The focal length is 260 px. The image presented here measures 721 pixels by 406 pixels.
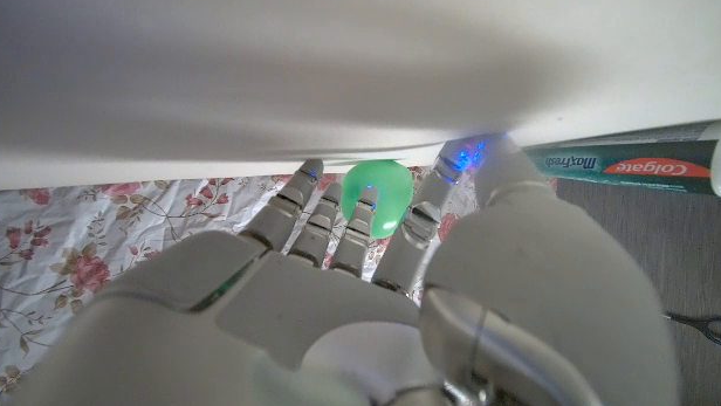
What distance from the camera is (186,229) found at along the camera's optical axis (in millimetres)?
518

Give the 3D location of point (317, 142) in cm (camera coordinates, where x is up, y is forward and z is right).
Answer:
(2.8, 13.2, -2.1)

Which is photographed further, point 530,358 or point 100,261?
point 100,261

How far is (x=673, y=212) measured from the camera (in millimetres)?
1386

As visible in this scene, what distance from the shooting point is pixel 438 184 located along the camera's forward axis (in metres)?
0.133

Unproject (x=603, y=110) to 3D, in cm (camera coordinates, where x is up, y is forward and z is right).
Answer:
(3.5, 10.6, 9.8)

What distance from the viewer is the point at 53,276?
44.5 cm

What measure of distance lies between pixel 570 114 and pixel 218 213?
0.575 m

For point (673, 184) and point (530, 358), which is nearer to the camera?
point (530, 358)

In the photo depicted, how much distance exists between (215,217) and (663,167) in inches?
24.04

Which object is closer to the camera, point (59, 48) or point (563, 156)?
point (59, 48)

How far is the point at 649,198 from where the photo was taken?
4.803 ft

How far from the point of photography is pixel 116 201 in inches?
18.66

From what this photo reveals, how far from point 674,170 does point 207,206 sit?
24.41 inches

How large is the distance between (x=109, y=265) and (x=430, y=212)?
60.5 centimetres

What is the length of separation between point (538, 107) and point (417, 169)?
2.125 feet

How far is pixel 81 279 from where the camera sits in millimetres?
459

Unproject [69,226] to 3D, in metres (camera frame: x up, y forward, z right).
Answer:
(-0.037, 0.450, -0.496)

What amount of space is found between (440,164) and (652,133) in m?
0.141

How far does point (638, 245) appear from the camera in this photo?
1.435 m

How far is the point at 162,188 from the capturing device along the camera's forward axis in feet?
1.645

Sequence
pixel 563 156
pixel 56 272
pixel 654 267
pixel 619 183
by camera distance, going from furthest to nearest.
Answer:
pixel 654 267
pixel 56 272
pixel 563 156
pixel 619 183

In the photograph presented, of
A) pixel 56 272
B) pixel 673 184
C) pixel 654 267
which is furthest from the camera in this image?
pixel 654 267
